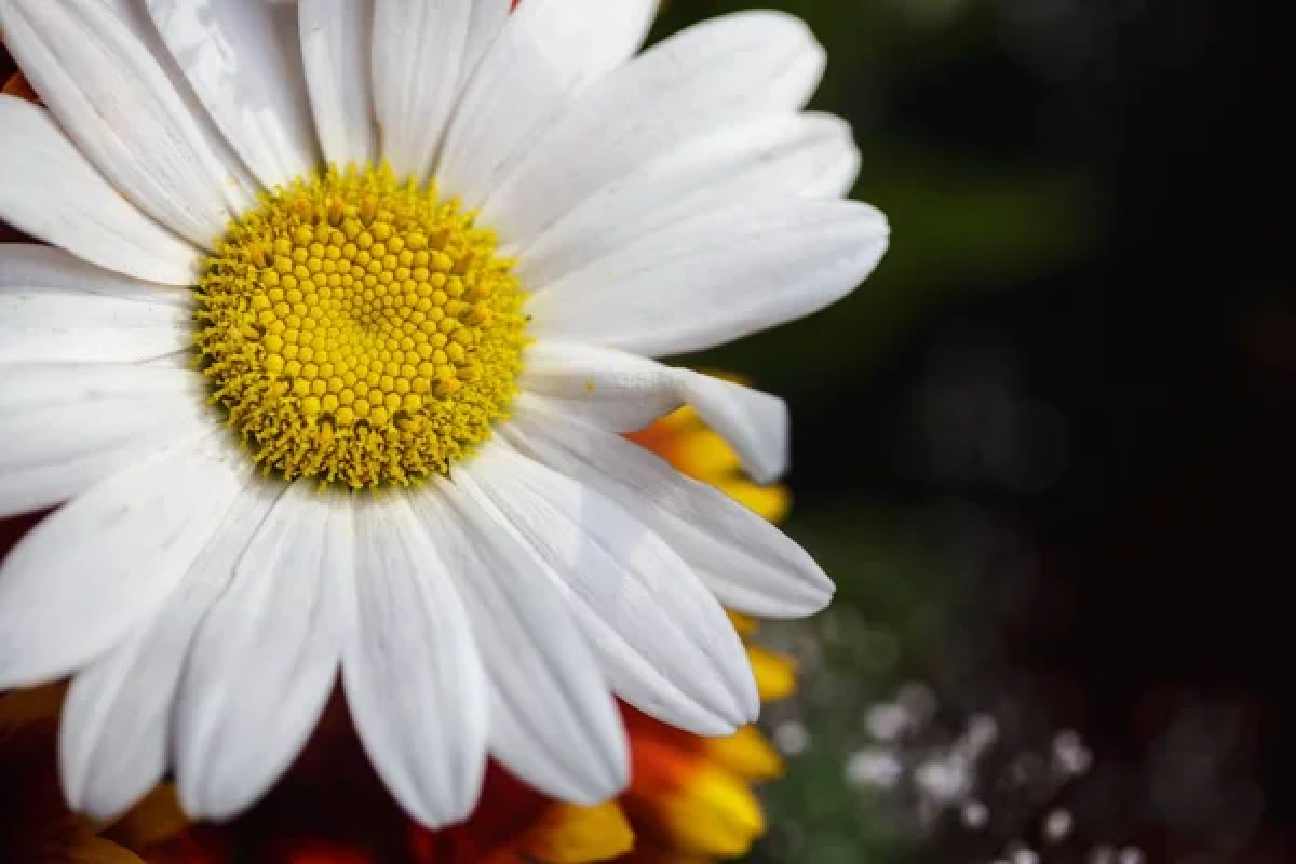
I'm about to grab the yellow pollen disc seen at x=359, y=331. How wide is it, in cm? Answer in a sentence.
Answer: The yellow pollen disc seen at x=359, y=331 is approximately 2.0 centimeters in width.
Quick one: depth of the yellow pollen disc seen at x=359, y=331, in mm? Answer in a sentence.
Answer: The distance between the lens and the yellow pollen disc seen at x=359, y=331 is 151 millimeters.
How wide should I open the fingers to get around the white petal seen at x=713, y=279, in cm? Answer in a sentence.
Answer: The span of the white petal seen at x=713, y=279 from edge to edge is 0.7 centimeters.
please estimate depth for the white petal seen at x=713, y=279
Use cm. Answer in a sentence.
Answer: From the viewpoint of this photo, the white petal seen at x=713, y=279 is 14.7 centimeters away.
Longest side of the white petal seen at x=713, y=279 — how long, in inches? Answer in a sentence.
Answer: End to end, the white petal seen at x=713, y=279 spans about 0.8 inches.
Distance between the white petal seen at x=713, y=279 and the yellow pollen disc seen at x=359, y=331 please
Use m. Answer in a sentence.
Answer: The actual distance between the white petal seen at x=713, y=279 and the yellow pollen disc seen at x=359, y=331 is close to 0.022 meters.
